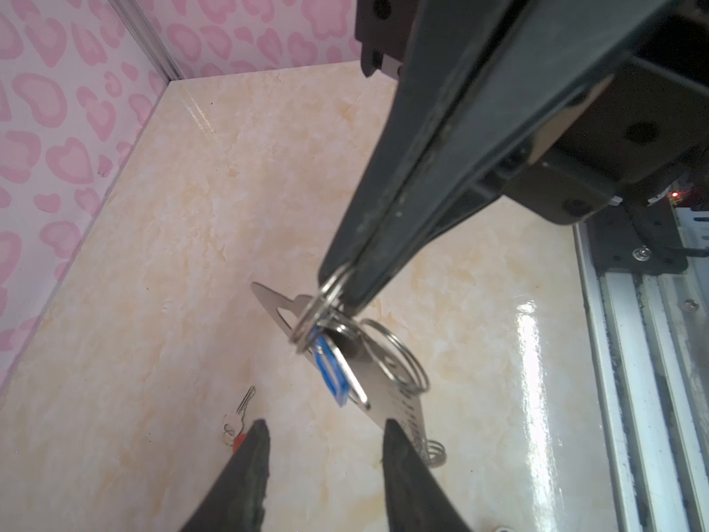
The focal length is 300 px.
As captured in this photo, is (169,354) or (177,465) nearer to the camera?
(177,465)

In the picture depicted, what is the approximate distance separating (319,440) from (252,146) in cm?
42.3

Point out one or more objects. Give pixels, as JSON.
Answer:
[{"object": "keyring", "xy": [416, 387]}, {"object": "blue tag", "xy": [331, 369]}]

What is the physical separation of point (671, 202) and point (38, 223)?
0.836 meters

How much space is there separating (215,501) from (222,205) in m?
0.445

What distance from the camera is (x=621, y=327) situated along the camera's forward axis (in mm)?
314

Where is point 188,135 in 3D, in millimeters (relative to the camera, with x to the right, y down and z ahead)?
(-312, -228, 525)

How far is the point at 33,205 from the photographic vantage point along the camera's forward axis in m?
0.411

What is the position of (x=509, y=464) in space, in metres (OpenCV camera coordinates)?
(0.134, 0.163, 0.278)

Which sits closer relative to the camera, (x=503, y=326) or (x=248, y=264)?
(x=503, y=326)

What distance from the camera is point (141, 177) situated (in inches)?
19.65

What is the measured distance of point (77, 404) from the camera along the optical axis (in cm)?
34.4

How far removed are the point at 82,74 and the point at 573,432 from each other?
82.1 cm

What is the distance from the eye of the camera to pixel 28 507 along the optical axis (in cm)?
30.2

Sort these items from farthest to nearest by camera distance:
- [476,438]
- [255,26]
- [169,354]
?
[255,26] > [169,354] > [476,438]

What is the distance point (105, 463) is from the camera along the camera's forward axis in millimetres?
313

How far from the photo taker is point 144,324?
37.8 centimetres

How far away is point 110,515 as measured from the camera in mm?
291
